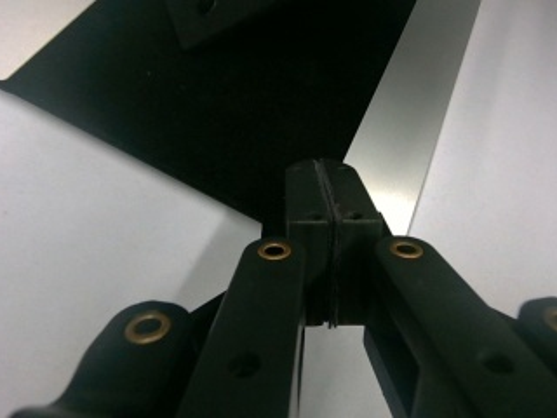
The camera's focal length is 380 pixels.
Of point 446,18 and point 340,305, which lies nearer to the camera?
point 340,305
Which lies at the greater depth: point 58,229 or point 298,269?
point 58,229
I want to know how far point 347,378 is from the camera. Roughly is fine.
0.10 meters
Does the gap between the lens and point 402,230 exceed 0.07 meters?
yes
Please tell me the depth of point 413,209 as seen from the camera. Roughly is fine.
0.13 meters
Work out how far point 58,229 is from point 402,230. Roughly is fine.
0.10 meters
